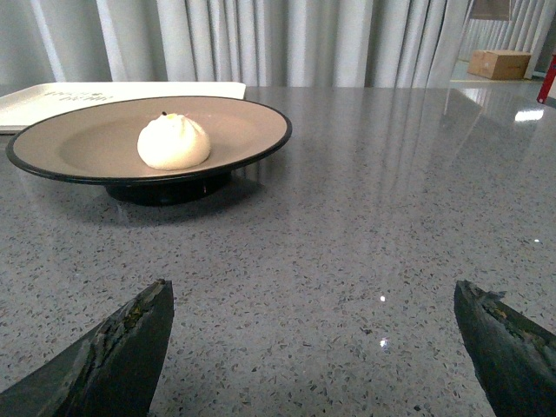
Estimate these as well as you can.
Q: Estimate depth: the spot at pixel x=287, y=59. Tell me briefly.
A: Looking through the camera, the spot at pixel x=287, y=59 is about 27.6 in away.
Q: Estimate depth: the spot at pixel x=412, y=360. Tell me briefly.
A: Looking through the camera, the spot at pixel x=412, y=360 is about 6.1 in away.
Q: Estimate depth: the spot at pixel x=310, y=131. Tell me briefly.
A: Looking through the camera, the spot at pixel x=310, y=131 is about 17.6 in away.
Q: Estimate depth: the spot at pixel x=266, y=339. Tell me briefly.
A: Looking through the camera, the spot at pixel x=266, y=339 is about 6.5 in away.
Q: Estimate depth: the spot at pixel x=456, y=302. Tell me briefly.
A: Looking through the camera, the spot at pixel x=456, y=302 is about 4.0 in away.
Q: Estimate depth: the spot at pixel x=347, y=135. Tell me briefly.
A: Looking through the camera, the spot at pixel x=347, y=135 is about 17.1 in away.
